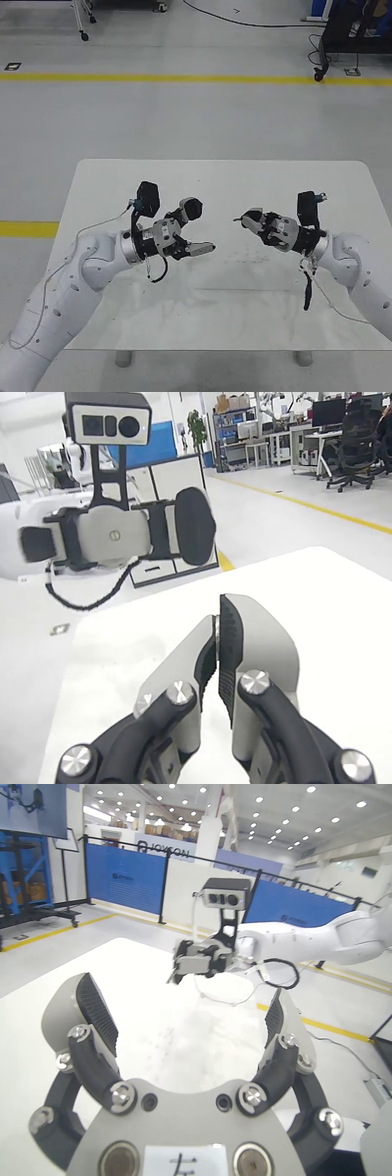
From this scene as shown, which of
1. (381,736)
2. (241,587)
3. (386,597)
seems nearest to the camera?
(381,736)

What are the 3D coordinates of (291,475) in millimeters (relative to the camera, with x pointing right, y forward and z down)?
(1665, 5046, -1927)

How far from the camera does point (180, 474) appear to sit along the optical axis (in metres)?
1.85

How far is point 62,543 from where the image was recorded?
227 millimetres

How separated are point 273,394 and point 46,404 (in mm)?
4363

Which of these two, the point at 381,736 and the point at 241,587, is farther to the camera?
the point at 241,587

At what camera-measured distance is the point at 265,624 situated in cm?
9.7

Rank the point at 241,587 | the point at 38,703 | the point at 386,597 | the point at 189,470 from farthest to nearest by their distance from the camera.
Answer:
the point at 189,470, the point at 38,703, the point at 241,587, the point at 386,597

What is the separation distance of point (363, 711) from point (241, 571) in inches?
16.38

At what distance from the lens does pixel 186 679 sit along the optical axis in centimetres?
9.1

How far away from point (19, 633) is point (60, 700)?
7.357ft

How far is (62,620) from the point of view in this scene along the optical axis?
229.2 centimetres

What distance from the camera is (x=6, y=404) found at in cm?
564.5

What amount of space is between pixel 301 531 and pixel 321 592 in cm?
255.9

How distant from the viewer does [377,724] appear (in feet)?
0.92

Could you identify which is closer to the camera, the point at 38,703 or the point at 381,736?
the point at 381,736

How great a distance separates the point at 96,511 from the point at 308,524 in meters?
3.10

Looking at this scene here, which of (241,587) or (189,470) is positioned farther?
(189,470)

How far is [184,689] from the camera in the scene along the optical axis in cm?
8.6

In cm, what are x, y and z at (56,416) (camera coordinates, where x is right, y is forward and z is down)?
(-273.9, 581.2, -339.4)

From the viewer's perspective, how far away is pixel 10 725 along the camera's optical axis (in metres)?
1.41

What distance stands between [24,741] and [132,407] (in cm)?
157.3

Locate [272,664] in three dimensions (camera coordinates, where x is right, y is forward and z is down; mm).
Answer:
(25, 89, 24)
